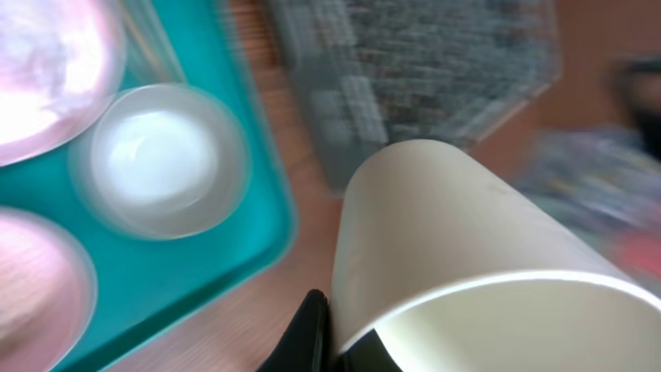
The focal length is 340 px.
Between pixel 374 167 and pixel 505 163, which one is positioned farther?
pixel 505 163

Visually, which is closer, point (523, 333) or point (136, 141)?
point (523, 333)

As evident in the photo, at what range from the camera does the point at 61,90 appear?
0.250 metres

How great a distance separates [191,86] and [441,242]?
30.4 cm

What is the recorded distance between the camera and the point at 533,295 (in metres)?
0.118

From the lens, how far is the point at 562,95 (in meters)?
0.736

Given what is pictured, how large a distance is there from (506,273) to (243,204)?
0.314 m

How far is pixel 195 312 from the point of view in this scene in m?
0.309

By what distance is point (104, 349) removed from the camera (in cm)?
27.2

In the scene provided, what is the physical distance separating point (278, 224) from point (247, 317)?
104 millimetres

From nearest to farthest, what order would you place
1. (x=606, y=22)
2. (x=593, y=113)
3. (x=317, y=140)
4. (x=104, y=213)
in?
(x=104, y=213)
(x=317, y=140)
(x=606, y=22)
(x=593, y=113)

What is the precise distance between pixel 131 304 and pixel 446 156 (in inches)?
11.59

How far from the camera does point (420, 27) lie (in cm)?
49.7

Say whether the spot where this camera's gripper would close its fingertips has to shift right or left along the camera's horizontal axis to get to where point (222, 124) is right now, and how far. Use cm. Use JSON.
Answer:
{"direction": "left", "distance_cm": 9.3}

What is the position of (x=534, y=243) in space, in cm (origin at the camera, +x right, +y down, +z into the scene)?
(4.2, 1.2, 6.9)

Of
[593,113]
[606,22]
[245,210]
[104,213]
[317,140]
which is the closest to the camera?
[104,213]

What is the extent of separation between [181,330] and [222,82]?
0.242 m

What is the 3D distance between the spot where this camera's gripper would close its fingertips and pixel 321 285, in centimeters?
33.6

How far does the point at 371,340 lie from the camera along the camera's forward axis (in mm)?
64

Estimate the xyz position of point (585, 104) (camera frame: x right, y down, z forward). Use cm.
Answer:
(54.4, -17.7, 71.3)

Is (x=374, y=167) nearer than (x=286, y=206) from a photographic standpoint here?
Yes

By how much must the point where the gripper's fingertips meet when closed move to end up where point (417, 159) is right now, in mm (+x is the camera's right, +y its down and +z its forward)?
(30, -43, 18)

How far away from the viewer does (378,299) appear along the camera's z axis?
0.068 meters

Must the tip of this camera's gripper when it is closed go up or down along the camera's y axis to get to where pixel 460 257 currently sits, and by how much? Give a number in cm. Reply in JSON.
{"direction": "up", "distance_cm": 2.0}

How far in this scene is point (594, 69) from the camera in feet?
2.215

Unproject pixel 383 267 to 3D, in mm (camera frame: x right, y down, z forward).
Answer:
(12, 18, 75)

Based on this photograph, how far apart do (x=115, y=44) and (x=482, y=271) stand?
0.317 m
